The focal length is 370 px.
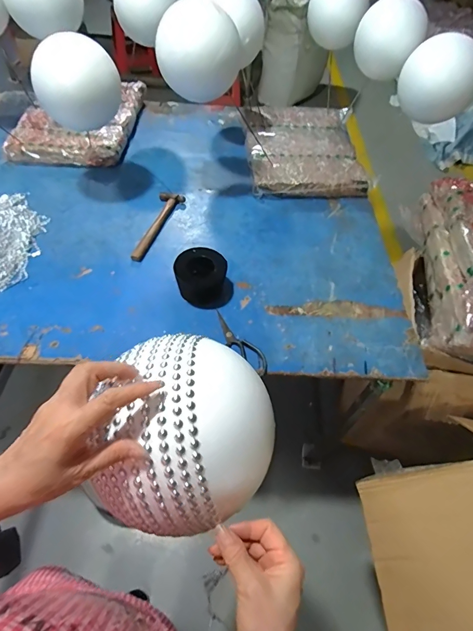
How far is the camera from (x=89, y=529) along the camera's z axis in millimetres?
1185

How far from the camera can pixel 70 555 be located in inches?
45.07

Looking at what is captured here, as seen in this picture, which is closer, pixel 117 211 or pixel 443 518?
pixel 443 518

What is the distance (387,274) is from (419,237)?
0.253 meters

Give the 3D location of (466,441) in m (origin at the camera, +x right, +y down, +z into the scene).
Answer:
(0.737, 0.402, 1.178)

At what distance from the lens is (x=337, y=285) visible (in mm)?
915

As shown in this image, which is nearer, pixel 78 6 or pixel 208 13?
pixel 208 13

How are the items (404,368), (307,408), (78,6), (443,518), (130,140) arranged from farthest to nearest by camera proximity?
(307,408) > (130,140) > (78,6) > (404,368) > (443,518)

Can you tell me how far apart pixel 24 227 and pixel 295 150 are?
86.6cm

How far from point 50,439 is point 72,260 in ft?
2.520

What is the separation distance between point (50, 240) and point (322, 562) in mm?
1252

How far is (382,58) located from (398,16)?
0.102 metres

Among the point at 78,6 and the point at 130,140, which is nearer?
the point at 78,6

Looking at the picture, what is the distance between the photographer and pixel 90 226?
3.383ft

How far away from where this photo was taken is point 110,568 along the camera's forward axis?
3.725 feet

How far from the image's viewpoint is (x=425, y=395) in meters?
0.920

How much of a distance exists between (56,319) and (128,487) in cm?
59.3

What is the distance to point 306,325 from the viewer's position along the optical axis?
0.833m

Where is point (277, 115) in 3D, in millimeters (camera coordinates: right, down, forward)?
(153, -754, 1381)

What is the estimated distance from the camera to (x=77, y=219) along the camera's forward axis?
3.401 ft

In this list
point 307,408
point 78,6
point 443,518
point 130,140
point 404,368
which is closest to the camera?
point 443,518

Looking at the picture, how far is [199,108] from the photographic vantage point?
1.505 meters

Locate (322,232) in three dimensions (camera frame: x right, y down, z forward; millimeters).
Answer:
(246, -240, 1058)
